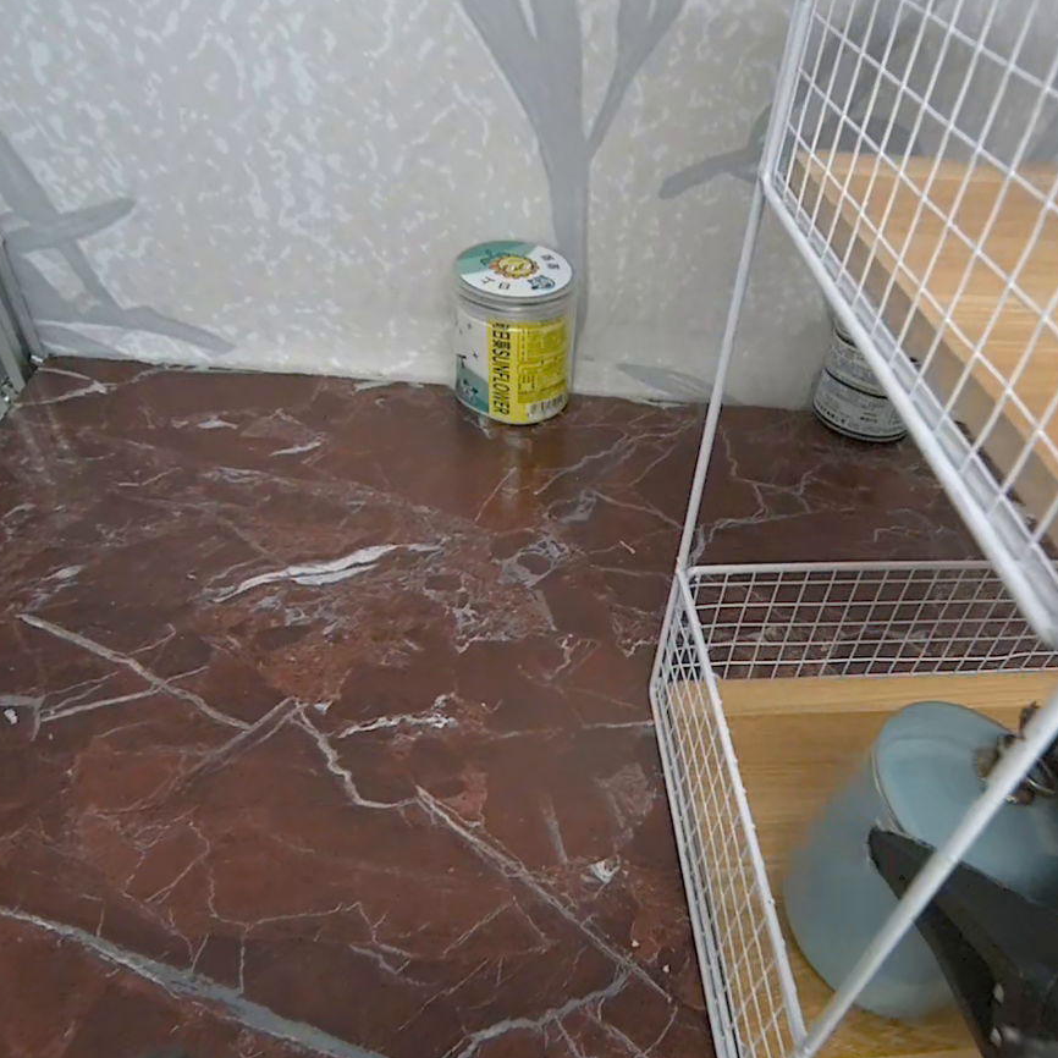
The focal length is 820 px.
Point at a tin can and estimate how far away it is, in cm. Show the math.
Location: (512, 281)
Opposite edges: (457, 332), (569, 332)
Span in the image = 569 - 457 = 112 px
Real span: about 7.3 cm
Distance = focal length * real span / span in the image = 820 * 7.3 / 112 = 53.4 cm
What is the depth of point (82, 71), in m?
0.48
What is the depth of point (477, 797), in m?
0.38
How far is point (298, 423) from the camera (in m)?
0.55
